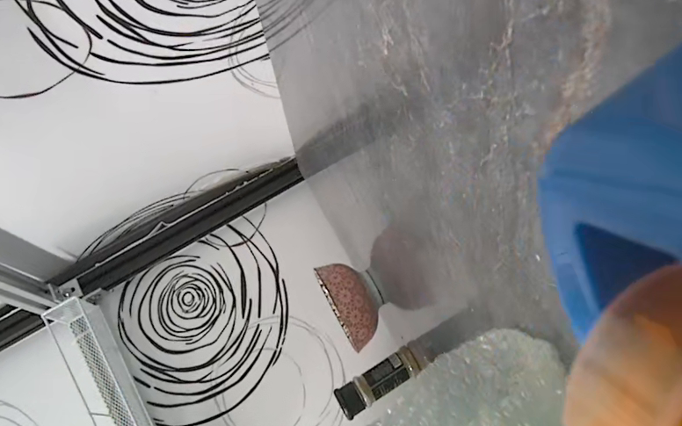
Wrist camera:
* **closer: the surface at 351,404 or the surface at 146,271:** surface at 351,404
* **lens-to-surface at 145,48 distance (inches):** 25.5
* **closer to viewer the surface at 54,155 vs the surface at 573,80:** surface at 573,80
